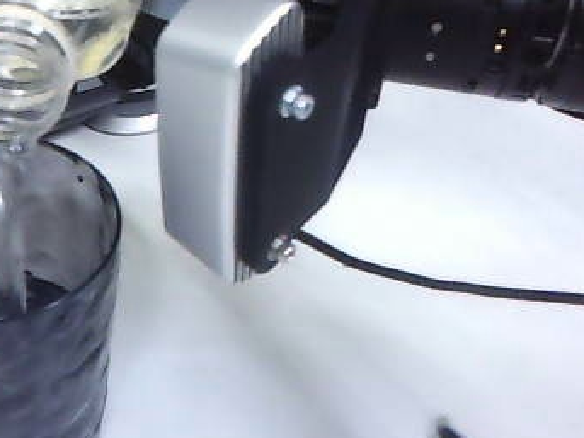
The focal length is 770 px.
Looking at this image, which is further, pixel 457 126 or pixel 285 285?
pixel 457 126

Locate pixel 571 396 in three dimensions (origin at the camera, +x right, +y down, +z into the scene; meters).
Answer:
(0.107, 0.068, 0.322)

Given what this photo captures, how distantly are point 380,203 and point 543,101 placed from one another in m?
0.168

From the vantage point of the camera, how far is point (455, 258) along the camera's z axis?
0.370 m

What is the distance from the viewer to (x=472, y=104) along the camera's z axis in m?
0.480

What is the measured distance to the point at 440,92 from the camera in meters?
0.484

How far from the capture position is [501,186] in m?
0.420

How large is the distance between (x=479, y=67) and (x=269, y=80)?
0.288ft

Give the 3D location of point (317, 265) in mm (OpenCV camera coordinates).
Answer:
(11, 20, 350)

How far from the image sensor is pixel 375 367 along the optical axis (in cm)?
31.2

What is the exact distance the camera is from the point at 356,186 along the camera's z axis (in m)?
0.398

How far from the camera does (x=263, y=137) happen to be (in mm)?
158

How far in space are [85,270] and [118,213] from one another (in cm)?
4.1

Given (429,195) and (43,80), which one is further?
(429,195)

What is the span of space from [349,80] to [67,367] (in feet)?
0.351

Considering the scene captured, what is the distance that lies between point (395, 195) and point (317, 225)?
53 mm

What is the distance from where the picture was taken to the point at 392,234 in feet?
1.230

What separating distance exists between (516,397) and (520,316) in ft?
0.148

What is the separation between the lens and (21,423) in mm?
205

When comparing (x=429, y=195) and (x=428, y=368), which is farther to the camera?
(x=429, y=195)

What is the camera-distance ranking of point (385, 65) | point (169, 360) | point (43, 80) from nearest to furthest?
point (43, 80) → point (385, 65) → point (169, 360)

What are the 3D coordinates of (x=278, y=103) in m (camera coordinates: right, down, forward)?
(-0.003, -0.023, 0.154)

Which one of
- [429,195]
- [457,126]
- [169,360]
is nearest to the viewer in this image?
[169,360]
